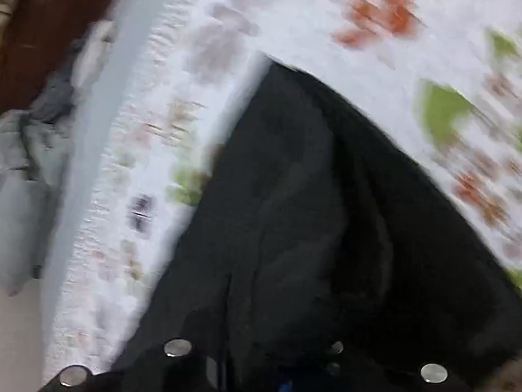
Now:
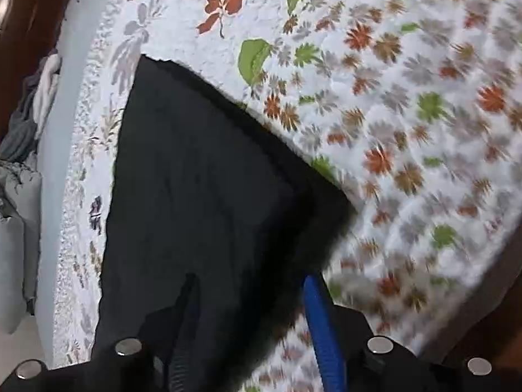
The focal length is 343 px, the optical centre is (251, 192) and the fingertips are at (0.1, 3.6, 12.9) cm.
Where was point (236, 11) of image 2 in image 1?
[407, 37]
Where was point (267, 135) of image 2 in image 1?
[460, 220]
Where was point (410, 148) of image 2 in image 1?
out of view
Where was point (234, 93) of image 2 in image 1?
[407, 147]
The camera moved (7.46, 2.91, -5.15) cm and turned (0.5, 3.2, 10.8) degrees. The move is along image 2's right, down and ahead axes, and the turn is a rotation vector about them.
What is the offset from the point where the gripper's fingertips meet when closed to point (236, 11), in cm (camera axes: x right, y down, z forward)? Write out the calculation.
Same point in image 1: (407, 37)
Lens distortion: too large to triangulate
Depth ≈ 22.6 cm
Right of the camera ≈ -1.1 cm
Down from the camera ≈ -13.2 cm
From the fingertips = (right, down, depth) - fingertips = (-1.1, -13.2, 22.6) - (0.1, 3.6, 12.9) = (-1.2, -16.8, 9.7) cm
Between the fingers? no
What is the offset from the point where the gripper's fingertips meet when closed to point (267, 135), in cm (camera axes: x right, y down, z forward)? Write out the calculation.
Same point in image 1: (460, 220)
Lens distortion: too large to triangulate
Depth ≈ 17.8 cm
Right of the camera = (x - centre x) * depth / focal length = (267 - 251) * 17.8 / 343 = 0.8 cm
Down from the camera = (y - centre y) * depth / focal length = (135 - 192) * 17.8 / 343 = -3.0 cm
From the fingertips = (right, down, depth) - fingertips = (0.8, -3.0, 17.8) - (0.1, 3.6, 12.9) = (0.7, -6.6, 4.9) cm
Between the fingers? no
